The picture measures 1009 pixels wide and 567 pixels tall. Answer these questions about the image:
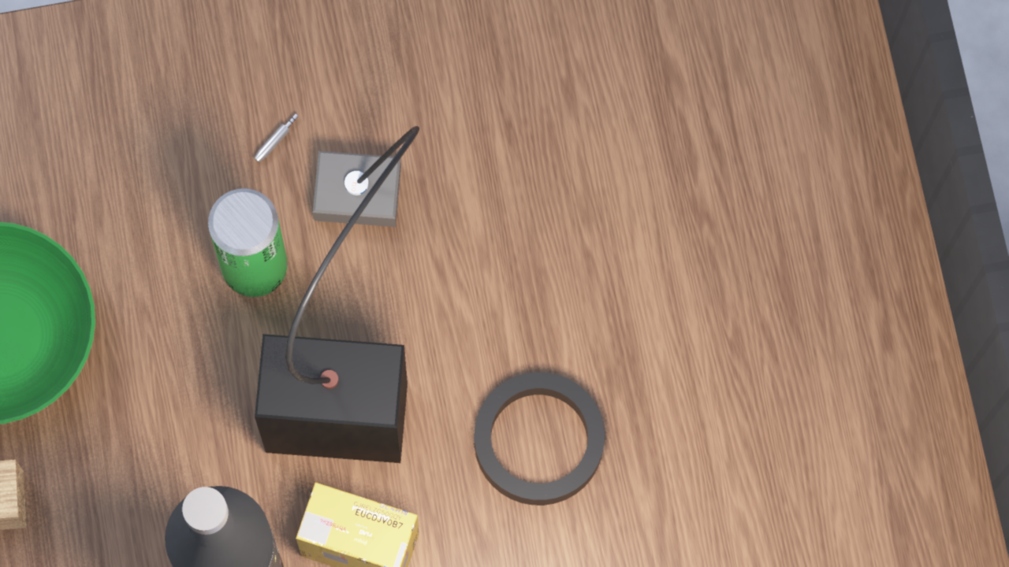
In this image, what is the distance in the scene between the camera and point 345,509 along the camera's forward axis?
7.623ft

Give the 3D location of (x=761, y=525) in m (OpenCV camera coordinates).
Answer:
(0.201, 0.190, 2.409)

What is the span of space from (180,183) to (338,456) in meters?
0.261

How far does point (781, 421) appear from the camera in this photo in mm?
2430

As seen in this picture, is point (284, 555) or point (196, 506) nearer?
point (196, 506)

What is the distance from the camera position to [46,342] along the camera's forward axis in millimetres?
2434

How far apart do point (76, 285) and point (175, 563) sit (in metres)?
0.310

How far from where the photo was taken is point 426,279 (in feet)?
8.059

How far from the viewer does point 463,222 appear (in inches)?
97.19

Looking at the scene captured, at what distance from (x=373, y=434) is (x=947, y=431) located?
463 mm

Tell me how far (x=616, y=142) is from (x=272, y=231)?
1.047 ft

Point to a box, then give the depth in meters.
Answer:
(355, 531), 2.319 meters

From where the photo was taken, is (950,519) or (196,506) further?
(950,519)

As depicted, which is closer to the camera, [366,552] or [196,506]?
[196,506]

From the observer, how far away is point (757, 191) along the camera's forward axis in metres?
2.478

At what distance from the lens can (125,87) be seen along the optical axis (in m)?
2.494

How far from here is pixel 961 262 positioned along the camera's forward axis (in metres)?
2.381

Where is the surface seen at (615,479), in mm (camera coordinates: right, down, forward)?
(87, 154, 2417)
